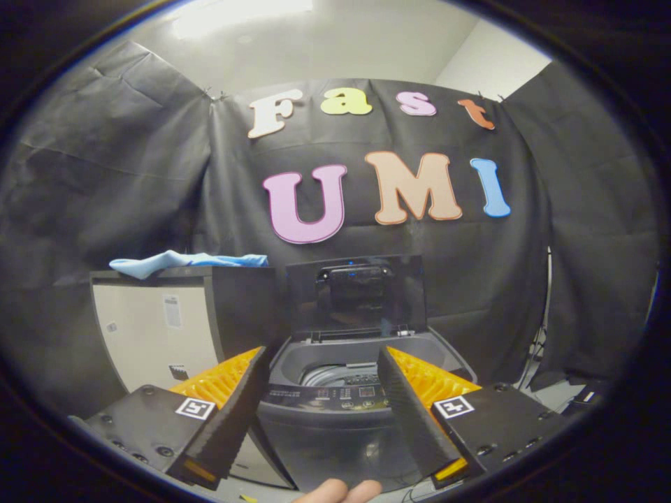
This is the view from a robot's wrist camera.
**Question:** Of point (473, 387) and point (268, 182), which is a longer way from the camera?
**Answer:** point (268, 182)

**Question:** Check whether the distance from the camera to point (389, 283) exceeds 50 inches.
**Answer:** No.

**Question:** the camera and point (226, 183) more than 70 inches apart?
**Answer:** No.

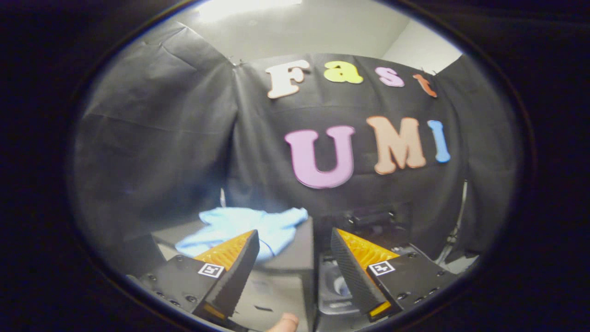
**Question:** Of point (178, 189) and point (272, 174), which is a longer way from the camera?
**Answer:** point (272, 174)

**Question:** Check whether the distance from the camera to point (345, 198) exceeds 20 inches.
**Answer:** Yes.

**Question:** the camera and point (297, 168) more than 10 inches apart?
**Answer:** Yes.

